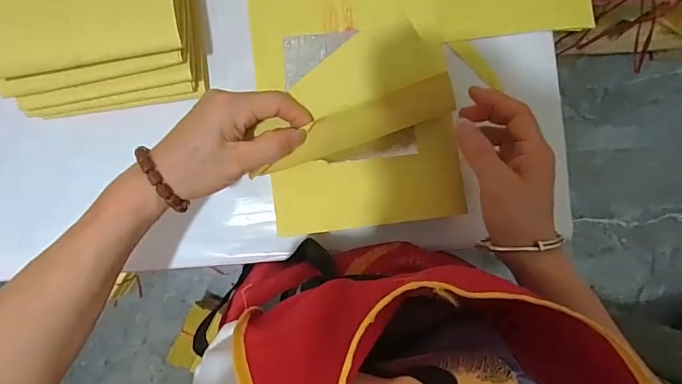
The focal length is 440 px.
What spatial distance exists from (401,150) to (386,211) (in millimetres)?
53

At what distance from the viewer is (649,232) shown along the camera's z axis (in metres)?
1.353

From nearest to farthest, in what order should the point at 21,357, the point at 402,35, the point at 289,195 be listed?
the point at 21,357 < the point at 402,35 < the point at 289,195

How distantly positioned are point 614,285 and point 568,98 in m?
0.568

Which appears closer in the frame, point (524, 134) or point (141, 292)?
point (524, 134)

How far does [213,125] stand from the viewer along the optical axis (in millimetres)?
271

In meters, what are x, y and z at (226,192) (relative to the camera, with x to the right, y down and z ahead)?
(-0.110, 0.000, 0.411)

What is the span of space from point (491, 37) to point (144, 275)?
1.148 metres

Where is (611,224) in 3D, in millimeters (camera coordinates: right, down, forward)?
(801, 95, 1354)

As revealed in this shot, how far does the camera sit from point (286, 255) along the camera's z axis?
1.320 ft

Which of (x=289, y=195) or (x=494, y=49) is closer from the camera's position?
(x=289, y=195)

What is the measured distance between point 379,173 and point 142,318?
117.0cm

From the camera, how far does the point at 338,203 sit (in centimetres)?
36.0

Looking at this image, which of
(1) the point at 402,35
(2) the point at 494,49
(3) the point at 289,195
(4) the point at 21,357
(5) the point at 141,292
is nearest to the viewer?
(4) the point at 21,357

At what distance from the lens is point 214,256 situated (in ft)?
1.336

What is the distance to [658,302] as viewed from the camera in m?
1.353

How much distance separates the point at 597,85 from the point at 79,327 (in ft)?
4.888

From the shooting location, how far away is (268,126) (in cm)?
31.8

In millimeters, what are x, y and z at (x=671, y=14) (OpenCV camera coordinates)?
(872, -474, 1194)

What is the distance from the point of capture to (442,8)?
42.6cm

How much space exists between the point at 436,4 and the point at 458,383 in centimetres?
35.8

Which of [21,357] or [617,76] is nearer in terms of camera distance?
[21,357]

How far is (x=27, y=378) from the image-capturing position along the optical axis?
0.808ft
